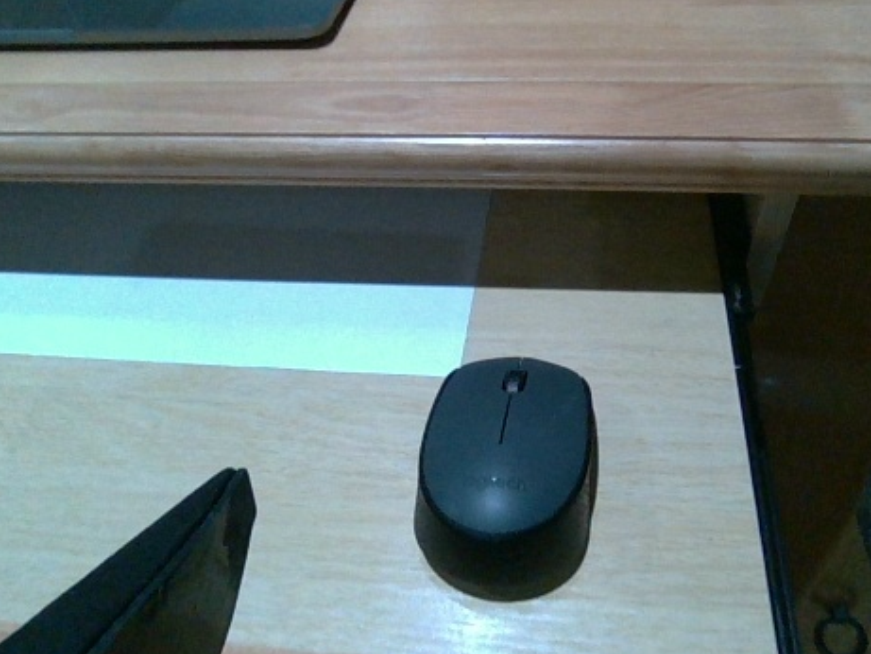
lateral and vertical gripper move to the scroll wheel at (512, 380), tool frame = right: 4 millimeters; down: 90 millimeters
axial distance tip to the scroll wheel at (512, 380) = 158 millimeters
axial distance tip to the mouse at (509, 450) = 124 millimeters
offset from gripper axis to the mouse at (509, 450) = right: 2 millimeters; down: 96 millimeters
